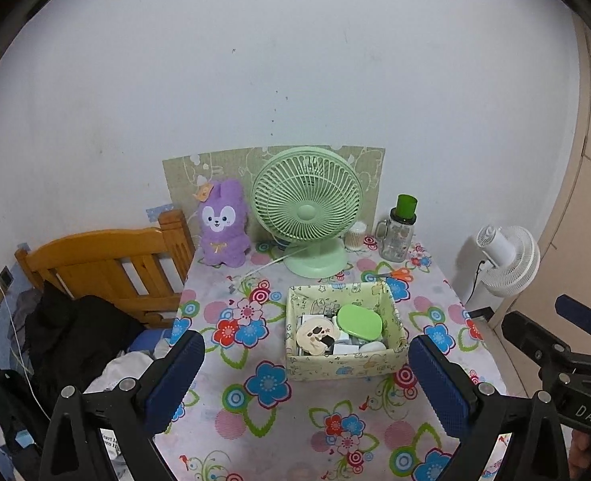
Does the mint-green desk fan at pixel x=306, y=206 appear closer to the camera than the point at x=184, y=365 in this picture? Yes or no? no
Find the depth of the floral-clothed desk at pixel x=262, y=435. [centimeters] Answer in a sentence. Looking through the camera, the floral-clothed desk at pixel x=262, y=435 is about 30 centimeters away.
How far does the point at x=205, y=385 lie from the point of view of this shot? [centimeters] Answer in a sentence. In camera coordinates, the point at x=205, y=385 has a depth of 38 centimeters.
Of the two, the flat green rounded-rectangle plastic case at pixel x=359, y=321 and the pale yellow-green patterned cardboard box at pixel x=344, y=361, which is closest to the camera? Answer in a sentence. From the camera's viewpoint, the closer of the flat green rounded-rectangle plastic case at pixel x=359, y=321 and the pale yellow-green patterned cardboard box at pixel x=344, y=361 is the pale yellow-green patterned cardboard box.
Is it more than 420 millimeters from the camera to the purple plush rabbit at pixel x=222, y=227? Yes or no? yes
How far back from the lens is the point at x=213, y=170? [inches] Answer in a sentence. The distance from the camera to the point at x=213, y=170 is 24 inches.
